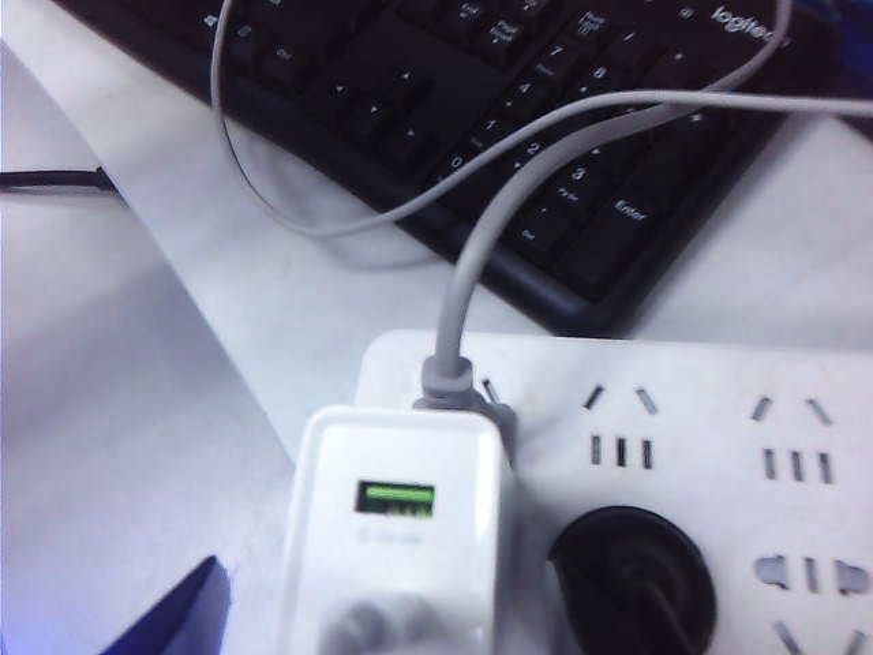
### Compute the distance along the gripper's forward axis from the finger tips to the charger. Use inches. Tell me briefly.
Still 0.4 inches.

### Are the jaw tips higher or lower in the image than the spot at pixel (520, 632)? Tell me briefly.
The jaw tips are higher in the image.

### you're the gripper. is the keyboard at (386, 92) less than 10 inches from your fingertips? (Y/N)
Y

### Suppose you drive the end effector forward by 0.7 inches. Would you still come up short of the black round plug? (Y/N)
Y

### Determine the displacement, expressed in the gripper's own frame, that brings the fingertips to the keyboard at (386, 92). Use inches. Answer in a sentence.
Move 0.7 inches left, 1.3 inches up and 7.7 inches forward.

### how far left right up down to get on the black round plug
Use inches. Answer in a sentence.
Shift 2.1 inches right and 1.8 inches down.

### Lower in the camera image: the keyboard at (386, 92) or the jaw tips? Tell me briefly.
The jaw tips are lower in the camera image.

